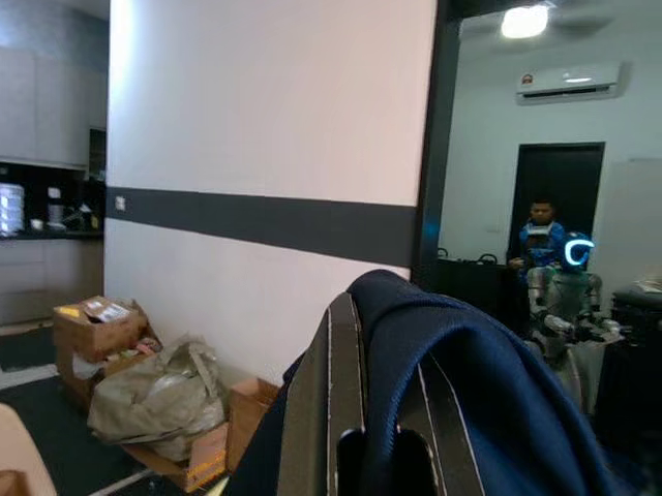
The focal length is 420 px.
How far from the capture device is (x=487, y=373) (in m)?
0.085

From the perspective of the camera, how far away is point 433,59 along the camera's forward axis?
113.2 centimetres

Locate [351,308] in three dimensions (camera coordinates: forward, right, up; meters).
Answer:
(0.098, 0.004, -0.014)

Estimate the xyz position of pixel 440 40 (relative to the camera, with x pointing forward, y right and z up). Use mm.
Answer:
(1125, 286, 558)

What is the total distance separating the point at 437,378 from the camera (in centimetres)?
7.3

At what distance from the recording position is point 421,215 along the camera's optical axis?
3.828ft

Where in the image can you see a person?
(540, 233)

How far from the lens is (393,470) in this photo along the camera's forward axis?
0.205 ft

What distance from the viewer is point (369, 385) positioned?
0.071 metres

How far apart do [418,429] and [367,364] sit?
15 mm

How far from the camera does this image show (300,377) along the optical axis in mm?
77

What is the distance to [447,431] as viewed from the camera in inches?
2.53

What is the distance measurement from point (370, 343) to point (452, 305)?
2.2cm

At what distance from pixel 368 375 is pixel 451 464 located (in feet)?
0.062

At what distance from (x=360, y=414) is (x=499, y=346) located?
0.122ft
